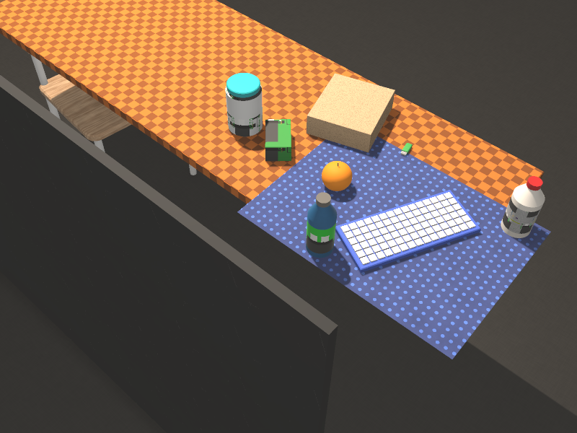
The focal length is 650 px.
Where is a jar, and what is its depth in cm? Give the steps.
Pixel: (244, 104)
Opposite edges: (242, 73), (246, 135)
Apparent size = sqrt((246 - 242)**2 + (135 - 73)**2) = 62 px
Real size ~ 15.5 cm
Depth = focal length * real size / apparent size = 650 * 15.5 / 62 = 162.5 cm
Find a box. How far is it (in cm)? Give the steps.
Pixel: (278, 140)
Opposite edges: (265, 140), (291, 140)
Apparent size = 291 - 265 = 26 px
Real size ~ 6.2 cm
Depth = focal length * real size / apparent size = 650 * 6.2 / 26 = 155.0 cm
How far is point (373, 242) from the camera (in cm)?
141.9
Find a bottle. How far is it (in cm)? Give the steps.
Pixel: (523, 208)
Opposite edges: (510, 200), (538, 212)
Apparent size = sqrt((538 - 510)**2 + (212 - 200)**2) = 30 px
Real size ~ 6.2 cm
Depth = focal length * real size / apparent size = 650 * 6.2 / 30 = 134.3 cm
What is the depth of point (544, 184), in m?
2.84
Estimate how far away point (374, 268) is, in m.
1.39
